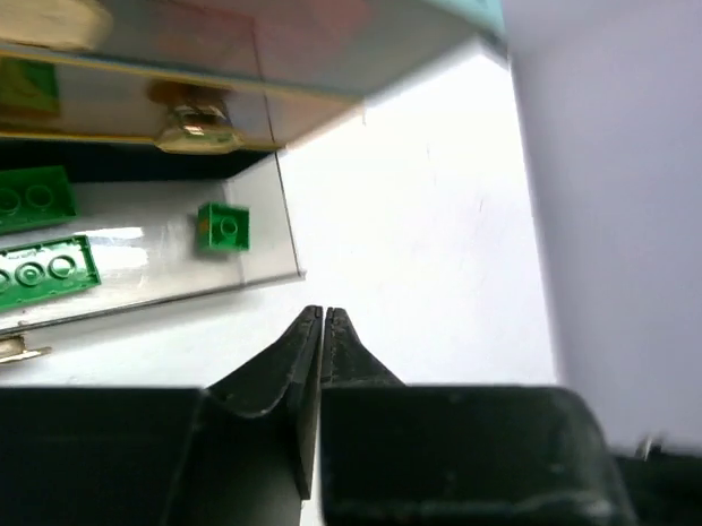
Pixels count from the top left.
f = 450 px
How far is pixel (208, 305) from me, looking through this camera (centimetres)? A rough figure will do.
32
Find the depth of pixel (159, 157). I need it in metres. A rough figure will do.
0.30
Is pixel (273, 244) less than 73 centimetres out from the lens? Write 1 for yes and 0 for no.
1
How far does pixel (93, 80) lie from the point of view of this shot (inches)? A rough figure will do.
6
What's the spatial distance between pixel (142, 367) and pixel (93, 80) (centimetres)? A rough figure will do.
19
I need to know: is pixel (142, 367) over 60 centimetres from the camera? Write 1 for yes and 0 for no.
0
